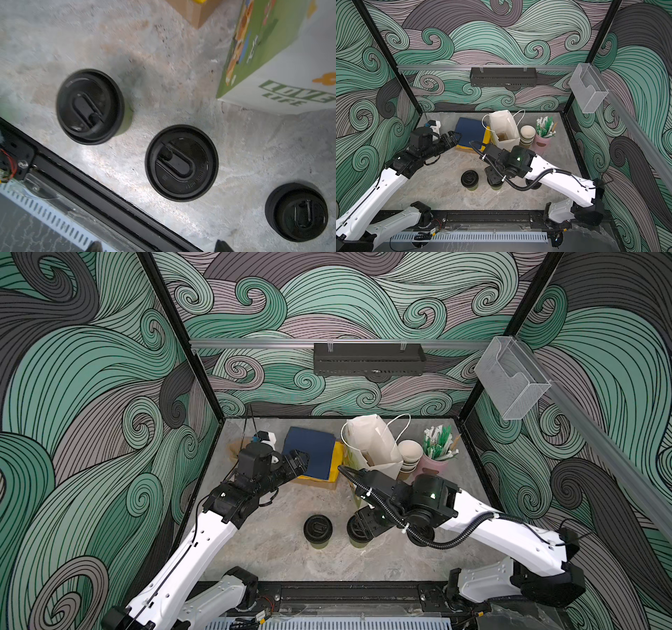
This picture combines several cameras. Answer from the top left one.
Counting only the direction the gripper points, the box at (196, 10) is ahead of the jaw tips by 26.3cm.
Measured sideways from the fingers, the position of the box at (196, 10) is 6.1cm to the right.
